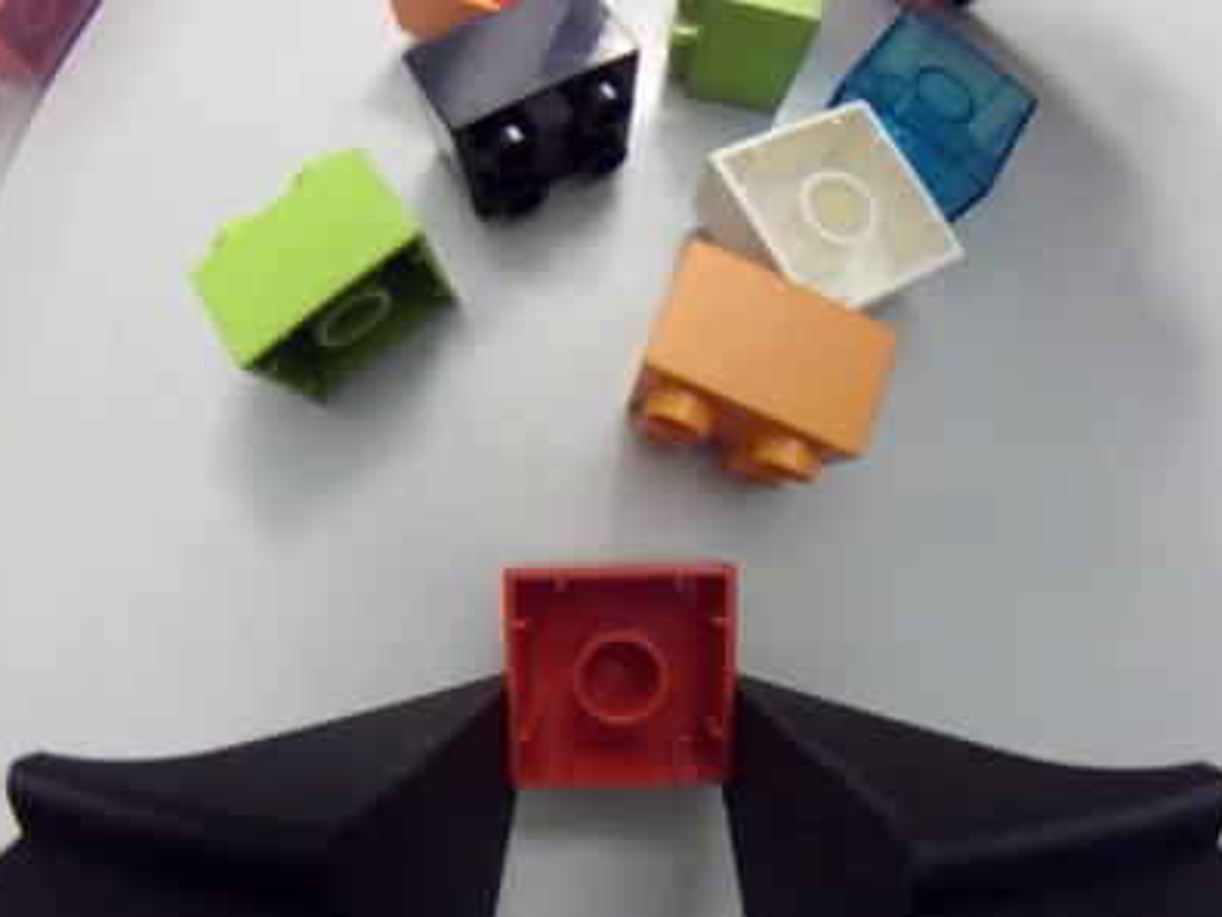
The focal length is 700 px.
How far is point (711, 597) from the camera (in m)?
0.094
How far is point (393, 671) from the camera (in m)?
0.114
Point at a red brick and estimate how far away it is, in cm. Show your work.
Location: (621, 668)
Edge pixels: (509, 679), (734, 674)
Size in pixels = √((734 - 509)² + (679 - 674)²) = 225 px
Actual size ≈ 3.0 cm
Depth = focal length × actual size / size in pixels = 700 × 3.0 / 225 = 9.3 cm
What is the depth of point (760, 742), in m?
0.077
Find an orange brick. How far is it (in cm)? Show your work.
Location: (763, 353)
Edge pixels: (651, 327), (873, 420)
Size in pixels = √((873 - 651)² + (420 - 327)²) = 241 px
Actual size ≈ 3.2 cm
Depth = focal length × actual size / size in pixels = 700 × 3.2 / 241 = 9.3 cm
